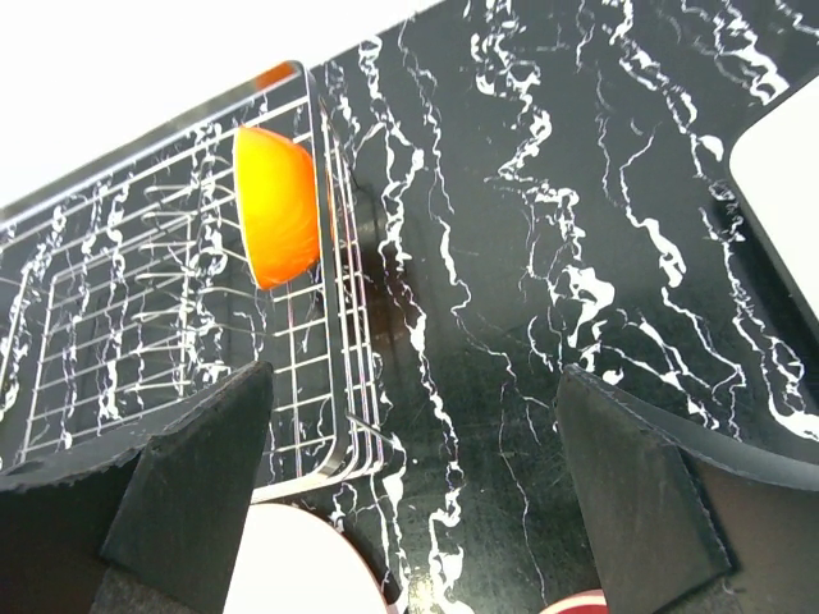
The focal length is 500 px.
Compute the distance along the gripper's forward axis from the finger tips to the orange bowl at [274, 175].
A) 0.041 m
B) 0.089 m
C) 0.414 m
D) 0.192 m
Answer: D) 0.192 m
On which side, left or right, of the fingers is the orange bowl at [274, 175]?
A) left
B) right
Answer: A) left
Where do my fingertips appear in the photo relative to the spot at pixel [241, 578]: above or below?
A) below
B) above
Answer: B) above
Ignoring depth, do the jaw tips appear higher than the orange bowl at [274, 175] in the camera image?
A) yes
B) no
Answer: B) no
